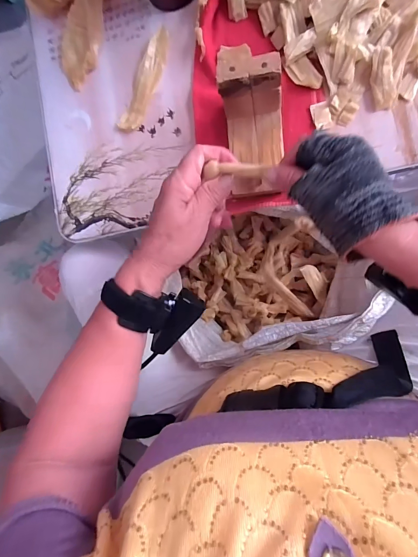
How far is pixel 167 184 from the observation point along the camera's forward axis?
285mm

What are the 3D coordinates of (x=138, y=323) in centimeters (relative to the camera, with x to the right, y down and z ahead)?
(-6.4, 4.2, 29.2)

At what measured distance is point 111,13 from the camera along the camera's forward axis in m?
0.408

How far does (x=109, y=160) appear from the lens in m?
0.408

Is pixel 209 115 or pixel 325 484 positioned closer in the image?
pixel 325 484

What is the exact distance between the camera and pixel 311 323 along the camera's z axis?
0.389m

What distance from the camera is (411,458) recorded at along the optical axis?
0.174 meters

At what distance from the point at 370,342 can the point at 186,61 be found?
1.394ft

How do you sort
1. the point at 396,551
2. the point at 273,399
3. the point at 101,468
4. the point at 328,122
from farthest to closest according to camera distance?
the point at 328,122 → the point at 101,468 → the point at 273,399 → the point at 396,551

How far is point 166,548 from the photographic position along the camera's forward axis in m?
0.158

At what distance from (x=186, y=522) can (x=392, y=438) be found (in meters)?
0.131

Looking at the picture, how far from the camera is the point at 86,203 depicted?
41.6cm

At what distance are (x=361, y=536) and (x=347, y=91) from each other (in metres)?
0.389

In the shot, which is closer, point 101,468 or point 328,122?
point 101,468

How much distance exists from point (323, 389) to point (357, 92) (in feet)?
1.034

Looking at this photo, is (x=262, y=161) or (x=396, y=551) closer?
(x=396, y=551)

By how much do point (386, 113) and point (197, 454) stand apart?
0.378 metres

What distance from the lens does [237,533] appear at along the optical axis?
0.503ft

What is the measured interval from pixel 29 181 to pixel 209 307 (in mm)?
577

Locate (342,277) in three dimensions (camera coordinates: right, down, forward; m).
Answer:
(0.192, -0.001, 0.438)

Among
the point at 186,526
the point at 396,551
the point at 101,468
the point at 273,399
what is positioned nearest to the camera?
the point at 396,551

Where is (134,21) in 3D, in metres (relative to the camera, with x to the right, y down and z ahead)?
(-0.093, -0.324, 0.404)

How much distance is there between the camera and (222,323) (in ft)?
1.672
